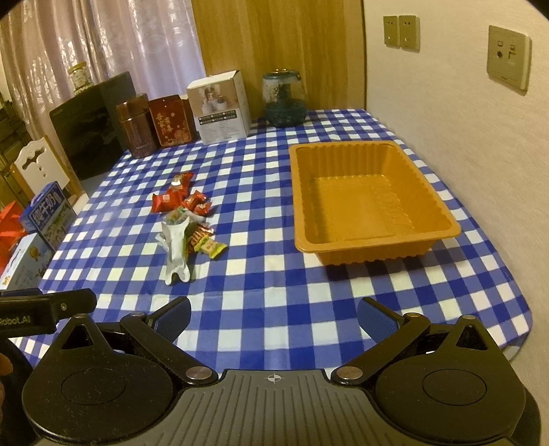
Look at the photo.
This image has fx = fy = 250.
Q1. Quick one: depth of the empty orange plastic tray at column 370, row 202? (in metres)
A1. 0.416 m

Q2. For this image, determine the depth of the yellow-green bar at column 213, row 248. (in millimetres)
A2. 379 mm

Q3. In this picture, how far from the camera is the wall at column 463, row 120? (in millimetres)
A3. 325 mm

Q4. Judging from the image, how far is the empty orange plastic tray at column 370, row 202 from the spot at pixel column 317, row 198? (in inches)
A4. 3.7 in

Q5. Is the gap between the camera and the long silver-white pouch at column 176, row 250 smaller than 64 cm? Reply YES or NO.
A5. YES

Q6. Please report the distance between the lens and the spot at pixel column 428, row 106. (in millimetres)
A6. 422 mm

